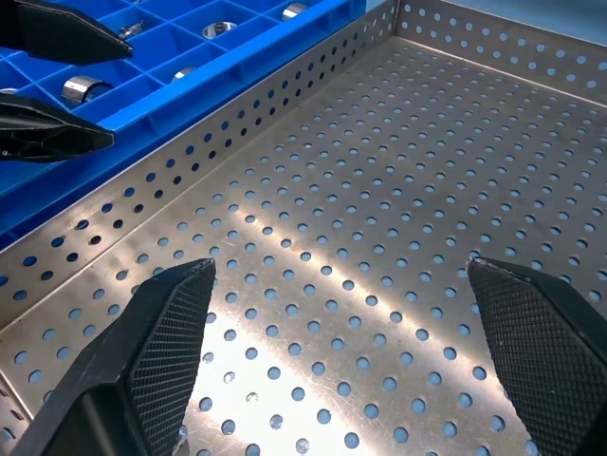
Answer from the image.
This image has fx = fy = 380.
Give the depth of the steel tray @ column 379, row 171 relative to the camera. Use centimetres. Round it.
About 28 centimetres from the camera.

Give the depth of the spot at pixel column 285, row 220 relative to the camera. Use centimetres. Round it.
About 25 centimetres from the camera.

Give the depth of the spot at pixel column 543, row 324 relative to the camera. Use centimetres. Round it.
About 7 centimetres from the camera.

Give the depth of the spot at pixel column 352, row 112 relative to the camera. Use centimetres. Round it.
About 32 centimetres from the camera.

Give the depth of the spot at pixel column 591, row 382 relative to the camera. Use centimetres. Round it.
About 6 centimetres from the camera.

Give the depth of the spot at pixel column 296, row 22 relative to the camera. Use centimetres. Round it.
About 30 centimetres from the camera.

